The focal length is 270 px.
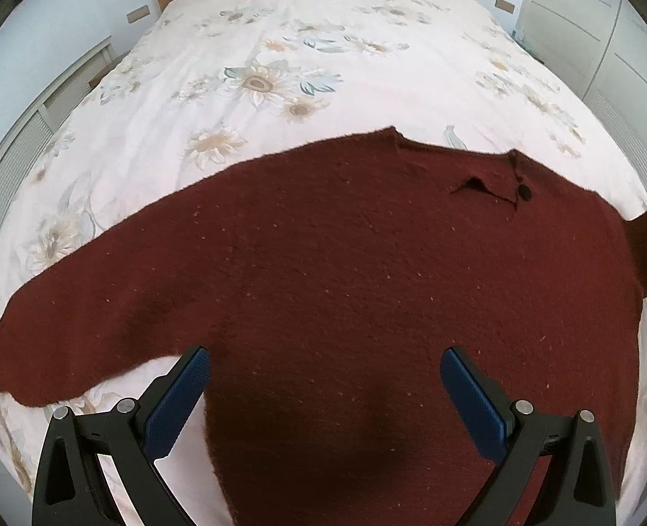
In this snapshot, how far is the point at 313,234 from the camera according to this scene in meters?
0.22

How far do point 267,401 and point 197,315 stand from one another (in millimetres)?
82

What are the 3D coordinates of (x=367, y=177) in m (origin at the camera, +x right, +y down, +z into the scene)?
(0.041, -0.079, 0.240)

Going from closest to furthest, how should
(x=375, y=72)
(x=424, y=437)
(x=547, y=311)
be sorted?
1. (x=424, y=437)
2. (x=547, y=311)
3. (x=375, y=72)

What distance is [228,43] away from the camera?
47.1 centimetres

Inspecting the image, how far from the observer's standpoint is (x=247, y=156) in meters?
0.27

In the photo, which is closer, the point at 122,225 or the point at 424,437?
the point at 424,437

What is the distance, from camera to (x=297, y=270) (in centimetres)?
20.5

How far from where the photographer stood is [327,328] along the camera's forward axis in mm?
187

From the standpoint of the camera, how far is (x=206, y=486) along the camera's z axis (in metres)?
0.14

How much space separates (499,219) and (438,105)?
0.671 ft

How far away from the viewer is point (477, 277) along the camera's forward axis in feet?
0.67

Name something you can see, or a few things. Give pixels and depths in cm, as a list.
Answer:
- floral bedspread (278, 72): 36.2 cm
- maroon sweater (344, 279): 20.2 cm

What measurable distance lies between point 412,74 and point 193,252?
0.44 metres

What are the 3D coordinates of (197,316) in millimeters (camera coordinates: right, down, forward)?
(-95, 40, 186)

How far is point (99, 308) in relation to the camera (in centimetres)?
18.3

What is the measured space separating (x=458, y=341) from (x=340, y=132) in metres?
0.24

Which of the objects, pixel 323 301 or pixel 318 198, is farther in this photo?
pixel 318 198
